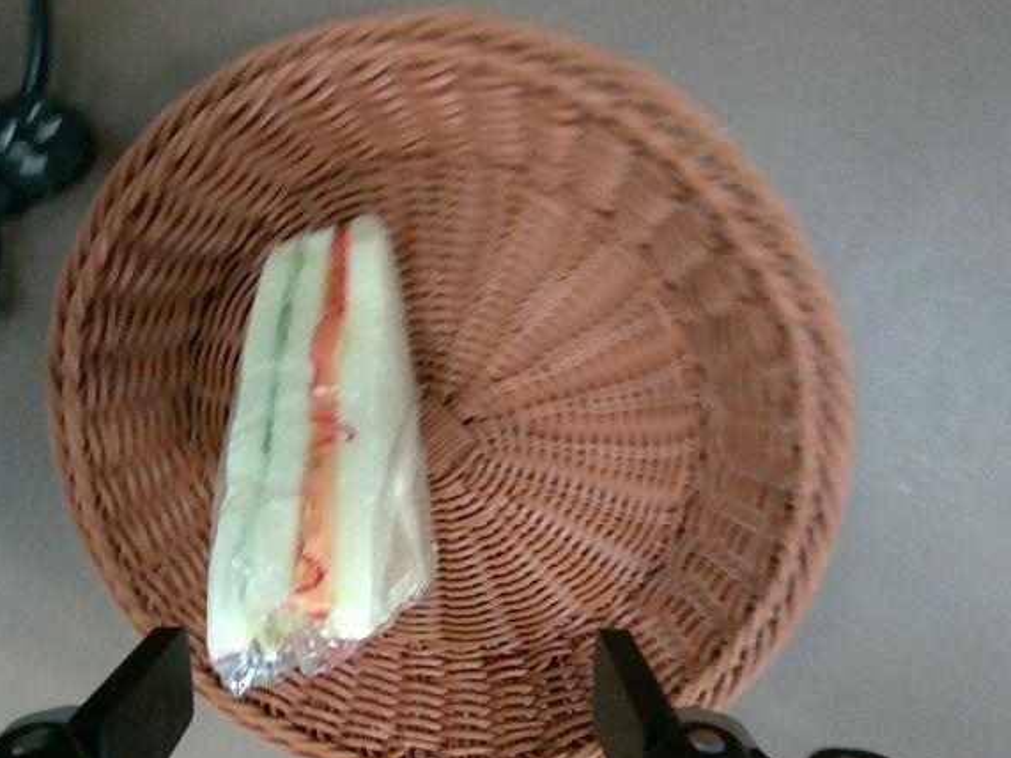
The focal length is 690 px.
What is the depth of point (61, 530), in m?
0.354
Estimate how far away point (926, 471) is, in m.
0.274
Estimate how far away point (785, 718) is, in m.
0.315
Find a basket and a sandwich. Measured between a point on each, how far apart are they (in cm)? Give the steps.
Basket: at (640, 413), depth ≈ 27.0 cm
Sandwich: at (323, 454), depth ≈ 21.5 cm
Gap in the image plane ≈ 11.5 cm
Depth gap = 27.0 - 21.5 = 5.5 cm
Total distance = sqrt(gap in the image plane^2 + depth gap^2) = sqrt(11.5^2 + 5.5^2) = 12.7 cm
